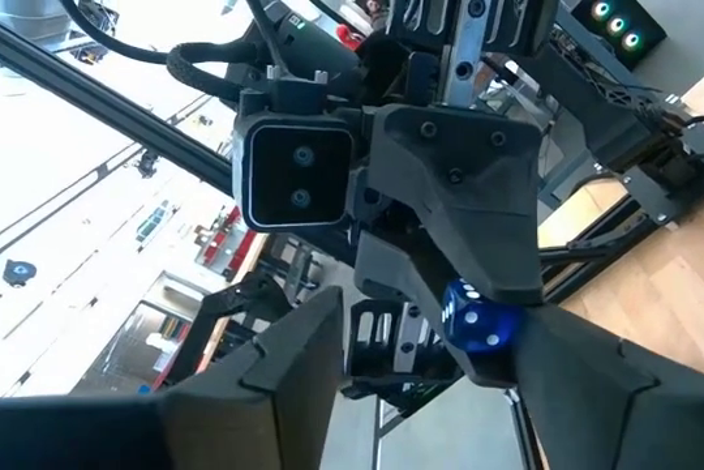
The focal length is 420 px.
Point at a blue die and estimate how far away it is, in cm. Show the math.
Position in the image: (483, 321)
Endpoints: (463, 349), (486, 299)
Span in the image = √((486 - 463)² + (349 - 299)²) = 55 px
Physical span ≈ 1.5 cm
Depth = focal length · physical span / span in the image = 420 · 1.5 / 55 = 11.5 cm
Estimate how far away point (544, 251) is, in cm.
61.2
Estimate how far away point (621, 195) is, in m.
0.643
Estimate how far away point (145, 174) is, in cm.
499.5
